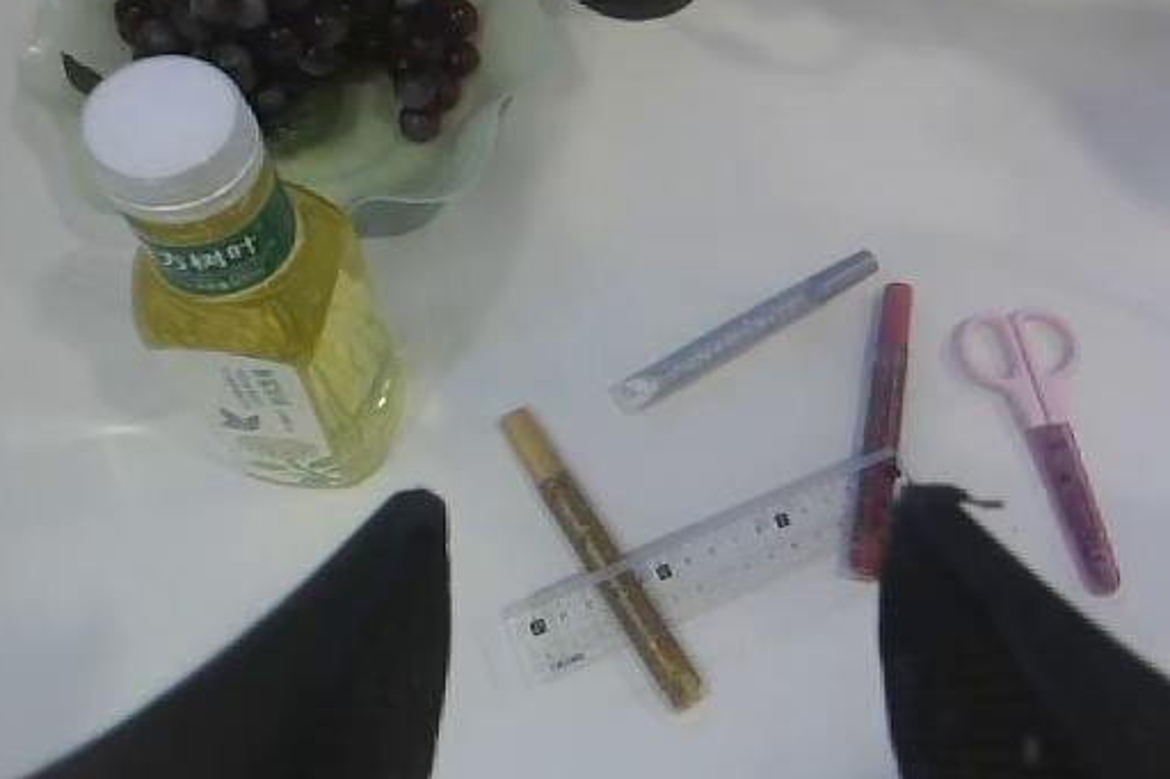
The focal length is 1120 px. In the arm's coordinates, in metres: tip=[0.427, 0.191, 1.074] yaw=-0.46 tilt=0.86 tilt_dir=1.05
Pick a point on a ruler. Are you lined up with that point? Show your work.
Ruler: pixel (702, 563)
Spot straight below the gripper: (594, 775)
Offset right in the image ≈ 0.040 m
Offset up in the image ≈ 0.075 m
Image right, in the arm's axes = (cos(yaw), sin(yaw)) = (cos(-0.46), sin(-0.46)) = (0.896, -0.444)
Image up, in the arm's axes = (-sin(yaw), cos(yaw)) = (0.444, 0.896)
Move = offset right × image right + offset up × image up = 0.040 × (0.896, -0.444) + 0.075 × (0.444, 0.896) = (0.069, 0.049) m
Target = tip + move = (0.427, 0.191) + (0.069, 0.049) = (0.496, 0.240) m
Distance to move = √(0.069² + 0.049²) = 0.085 m
Lined up (within 0.02 m)? 0.085 ≥ 0.02, so no
